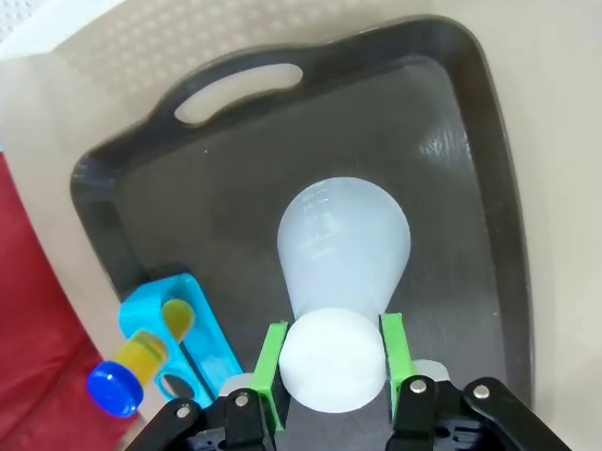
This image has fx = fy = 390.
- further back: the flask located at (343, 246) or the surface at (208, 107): surface at (208, 107)
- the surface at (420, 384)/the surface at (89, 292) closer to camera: surface at (420, 384)
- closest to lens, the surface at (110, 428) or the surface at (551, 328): surface at (551, 328)
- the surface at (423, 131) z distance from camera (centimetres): 22.9
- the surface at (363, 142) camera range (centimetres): 23.8
